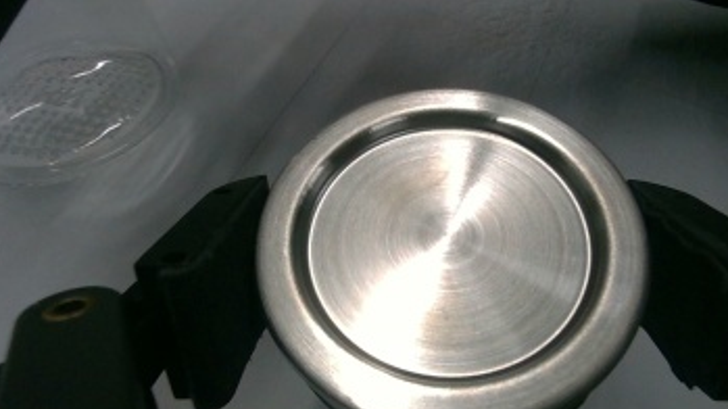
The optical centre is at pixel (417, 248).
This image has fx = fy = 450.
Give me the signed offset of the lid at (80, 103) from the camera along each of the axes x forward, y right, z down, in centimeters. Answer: (18.6, -14.0, -6.0)
